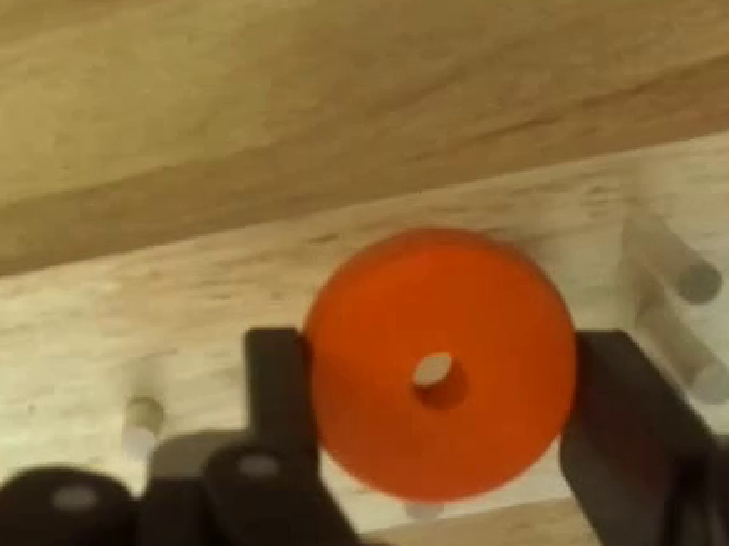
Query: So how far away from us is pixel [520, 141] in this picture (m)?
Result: The camera is 0.198 m from pixel [520, 141].
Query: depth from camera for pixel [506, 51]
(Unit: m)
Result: Roughly 0.194 m.
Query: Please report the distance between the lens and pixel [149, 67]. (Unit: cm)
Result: About 19.1 cm from the camera.
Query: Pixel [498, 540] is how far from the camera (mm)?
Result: It's 217 mm away.
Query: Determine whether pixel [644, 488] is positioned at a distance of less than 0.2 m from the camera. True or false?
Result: True.
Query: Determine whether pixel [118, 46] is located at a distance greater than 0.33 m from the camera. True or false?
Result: False.
